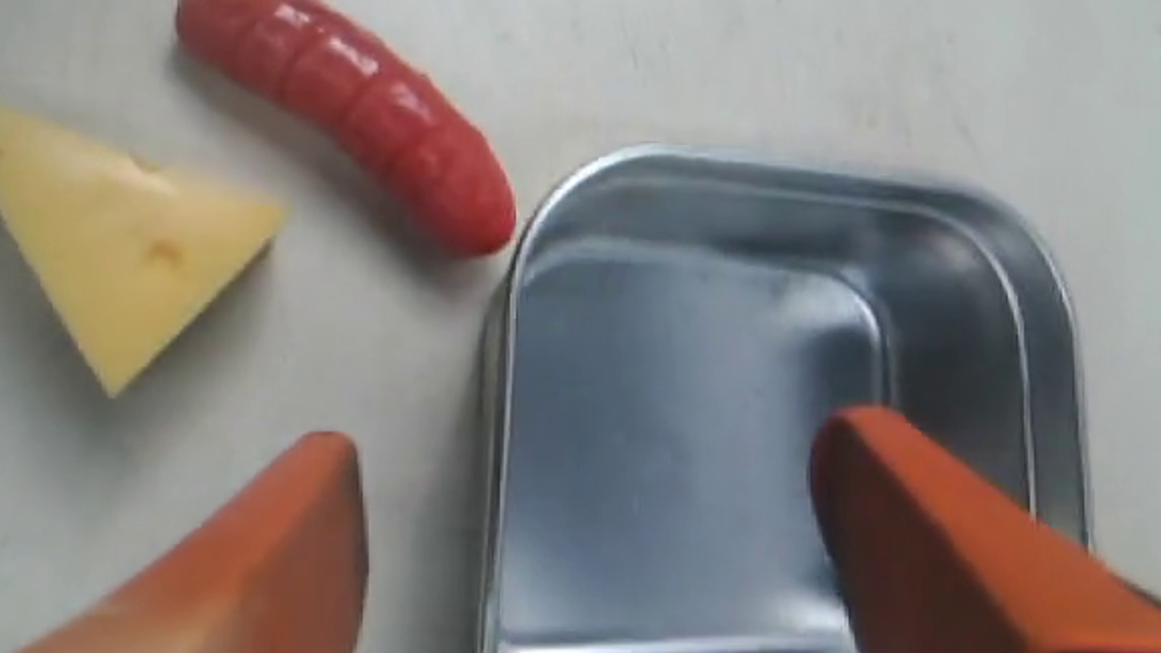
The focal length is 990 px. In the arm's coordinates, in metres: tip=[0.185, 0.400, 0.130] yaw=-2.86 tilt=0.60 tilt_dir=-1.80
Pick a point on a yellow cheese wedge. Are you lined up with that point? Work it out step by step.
Yellow cheese wedge: pixel (103, 228)
Spot straight below the gripper: (413, 439)
Error right in the image ≈ -0.070 m
Error up in the image ≈ 0.043 m
Image right, in the arm's axes = (cos(yaw), sin(yaw)) = (cos(-2.86), sin(-2.86)) = (-0.961, -0.278)
Image up, in the arm's axes = (-sin(yaw), cos(yaw)) = (0.278, -0.961)
Move = error right * image right + error up * image up = -0.070 * (-0.961, -0.278) + 0.043 * (0.278, -0.961) = (0.079, -0.022) m
New position = tip + move = (0.185, 0.400) + (0.079, -0.022) = (0.264, 0.378) m
Distance to move = sqrt(0.079^2 + (-0.022)^2) = 0.082 m
Lined up (within 0.02 m)? 0.082 >= 0.02, so no
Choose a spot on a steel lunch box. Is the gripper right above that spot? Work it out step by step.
Steel lunch box: pixel (706, 373)
Spot straight below the gripper: (413, 439)
Error right in the image ≈ 0.081 m
Error up in the image ≈ 0.017 m
Image right, in the arm's axes = (cos(yaw), sin(yaw)) = (cos(-2.86), sin(-2.86)) = (-0.961, -0.278)
Image up, in the arm's axes = (-sin(yaw), cos(yaw)) = (0.278, -0.961)
Move = error right * image right + error up * image up = 0.081 * (-0.961, -0.278) + 0.017 * (0.278, -0.961) = (-0.073, -0.039) m
New position = tip + move = (0.185, 0.400) + (-0.073, -0.039) = (0.112, 0.361) m
Distance to move = sqrt((-0.073)^2 + (-0.039)^2) = 0.083 m
Lined up (within 0.02 m)? 0.083 >= 0.02, so no
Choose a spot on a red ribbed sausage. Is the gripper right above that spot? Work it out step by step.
Red ribbed sausage: pixel (347, 109)
Spot straight below the gripper: (413, 439)
Error right in the image ≈ -0.023 m
Error up in the image ≈ 0.076 m
Image right, in the arm's axes = (cos(yaw), sin(yaw)) = (cos(-2.86), sin(-2.86)) = (-0.961, -0.278)
Image up, in the arm's axes = (-sin(yaw), cos(yaw)) = (0.278, -0.961)
Move = error right * image right + error up * image up = -0.023 * (-0.961, -0.278) + 0.076 * (0.278, -0.961) = (0.043, -0.067) m
New position = tip + move = (0.185, 0.400) + (0.043, -0.067) = (0.228, 0.333) m
Distance to move = sqrt(0.043^2 + (-0.067)^2) = 0.080 m
Lined up (within 0.02 m)? 0.080 >= 0.02, so no
